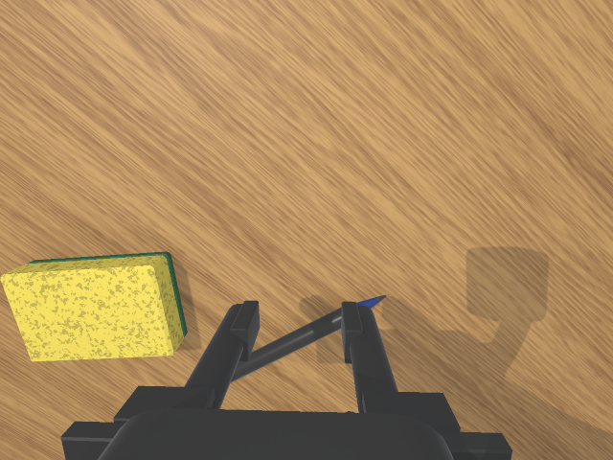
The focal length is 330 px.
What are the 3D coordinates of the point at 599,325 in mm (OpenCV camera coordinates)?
(200, 65, 229)

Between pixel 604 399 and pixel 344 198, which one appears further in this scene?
pixel 604 399

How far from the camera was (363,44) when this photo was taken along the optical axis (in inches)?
7.32

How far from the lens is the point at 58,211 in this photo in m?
0.223

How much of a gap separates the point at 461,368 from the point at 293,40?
0.807 ft

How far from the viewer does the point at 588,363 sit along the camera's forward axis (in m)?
0.238

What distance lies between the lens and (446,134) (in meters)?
0.198

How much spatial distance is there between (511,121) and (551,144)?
0.028 meters

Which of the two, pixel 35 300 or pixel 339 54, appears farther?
pixel 35 300

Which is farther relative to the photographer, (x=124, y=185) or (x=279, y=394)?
(x=279, y=394)

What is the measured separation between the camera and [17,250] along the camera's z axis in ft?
0.764

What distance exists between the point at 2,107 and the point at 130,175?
0.278ft

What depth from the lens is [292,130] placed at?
0.201 metres

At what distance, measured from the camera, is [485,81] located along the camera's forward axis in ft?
0.619

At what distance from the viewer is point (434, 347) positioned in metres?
0.240

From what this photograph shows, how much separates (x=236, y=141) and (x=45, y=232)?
0.148m

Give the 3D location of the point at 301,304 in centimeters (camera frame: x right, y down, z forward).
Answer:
(-0.4, 5.2, 23.5)
